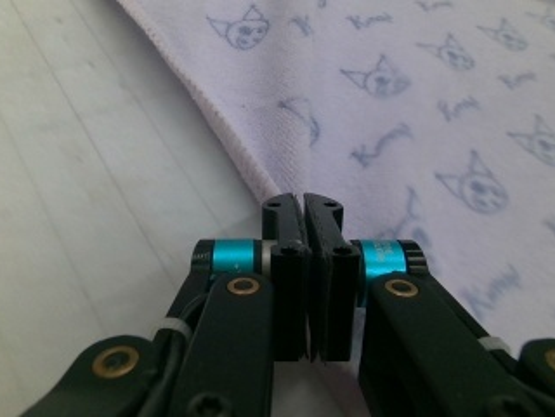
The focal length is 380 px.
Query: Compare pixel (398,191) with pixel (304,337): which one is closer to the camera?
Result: Pixel (304,337)
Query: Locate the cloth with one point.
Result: (451,113)
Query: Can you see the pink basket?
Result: Nope
